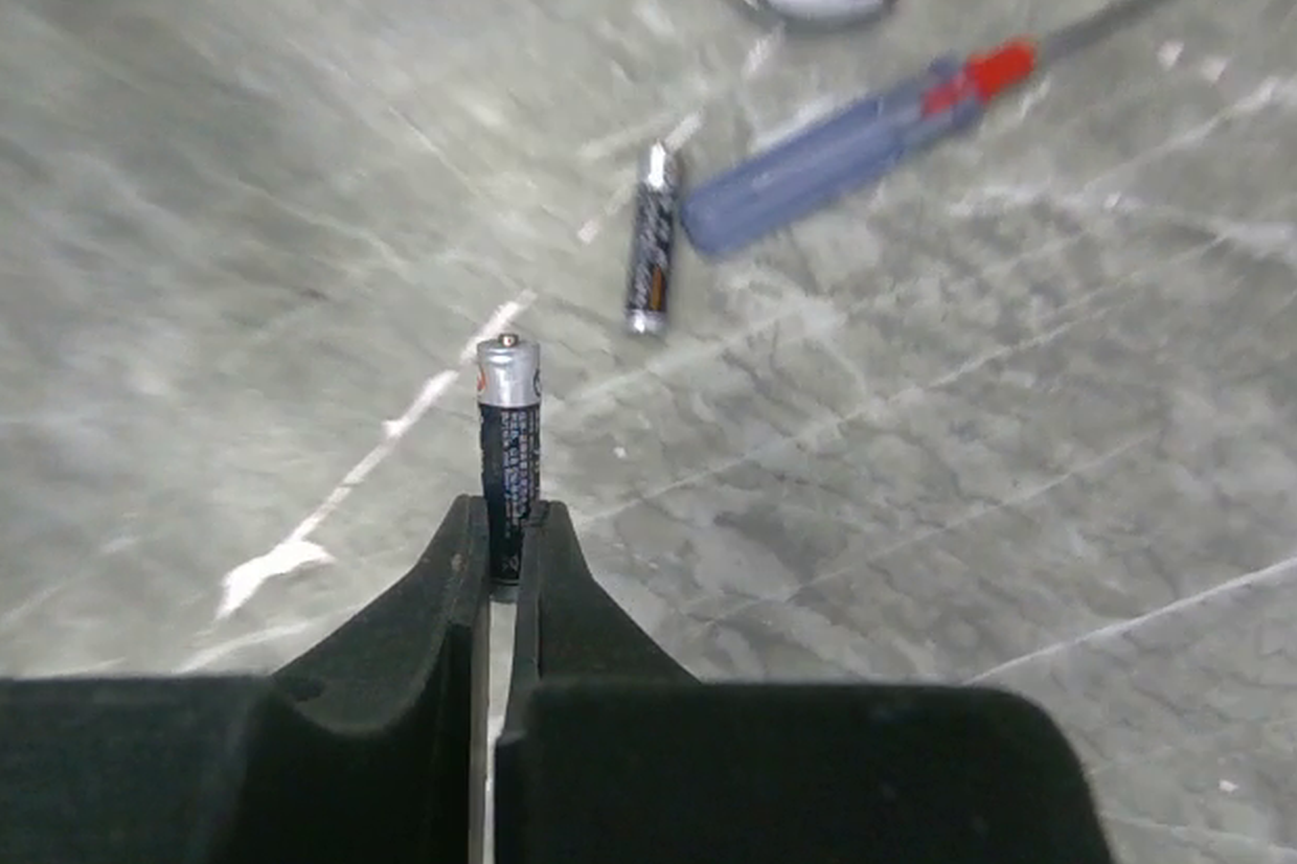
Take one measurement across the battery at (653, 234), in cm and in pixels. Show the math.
Real size ≈ 4.4 cm
Endpoints: (645, 334), (661, 144)
Apparent size = sqrt((661 - 645)^2 + (334 - 144)^2) = 191 px
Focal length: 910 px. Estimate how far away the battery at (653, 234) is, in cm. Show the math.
Distance = focal length * real size / apparent size = 910 * 4.4 / 191 = 21.0 cm
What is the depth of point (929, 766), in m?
0.03
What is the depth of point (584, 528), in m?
0.23
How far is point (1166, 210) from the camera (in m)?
0.21
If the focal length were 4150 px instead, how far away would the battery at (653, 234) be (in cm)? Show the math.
Distance = focal length * real size / apparent size = 4150 * 4.4 / 191 = 95.6 cm
